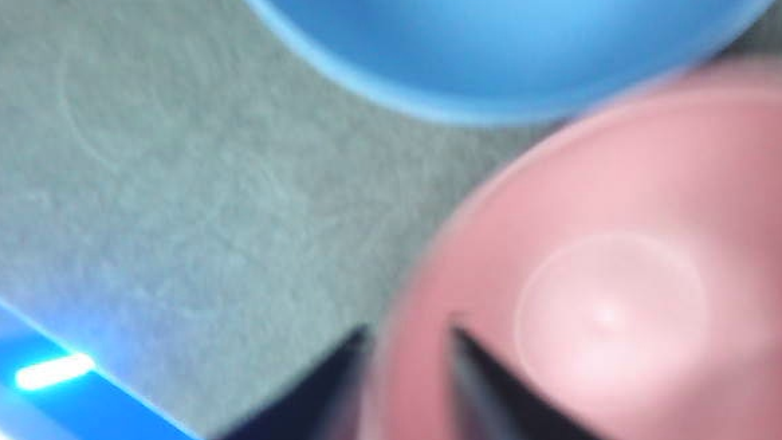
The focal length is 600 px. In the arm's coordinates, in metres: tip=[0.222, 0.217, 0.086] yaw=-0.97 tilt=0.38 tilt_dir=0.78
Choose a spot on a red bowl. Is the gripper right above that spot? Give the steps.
Red bowl: pixel (639, 264)
Going straight down, the gripper lands at: (417, 316)
Gap right in the picture: about 0.065 m
Gap up in the picture: about 0.015 m
Picture right, in the arm's axes = (cos(yaw), sin(yaw)) = (cos(-0.97), sin(-0.97)) = (0.565, -0.825)
Picture up, in the arm's axes = (-sin(yaw), cos(yaw)) = (0.825, 0.565)
Move = gap right * picture right + gap up * picture up = 0.065 * (0.565, -0.825) + 0.015 * (0.825, 0.565) = (0.049, -0.045) m
Target = tip + move = (0.222, 0.217) + (0.049, -0.045) = (0.271, 0.172) m
Length of the move = sqrt(0.049^2 + (-0.045)^2) = 0.067 m
Lined up (within 0.02 m)? 0.067 >= 0.02, so no
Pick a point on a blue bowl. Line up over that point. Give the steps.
Blue bowl: pixel (472, 12)
Going straight down, the gripper lands at: (417, 316)
Gap right in the picture: about 0.014 m
Gap up in the picture: about 0.089 m
Picture right, in the arm's axes = (cos(yaw), sin(yaw)) = (cos(-0.97), sin(-0.97)) = (0.565, -0.825)
Picture up, in the arm's axes = (-sin(yaw), cos(yaw)) = (0.825, 0.565)
Move = gap right * picture right + gap up * picture up = 0.014 * (0.565, -0.825) + 0.089 * (0.825, 0.565) = (0.081, 0.039) m
Target = tip + move = (0.222, 0.217) + (0.081, 0.039) = (0.303, 0.256) m
Length of the move = sqrt(0.081^2 + 0.039^2) = 0.090 m
Lined up before the move (within 0.02 m)? 0.090 >= 0.02, so no
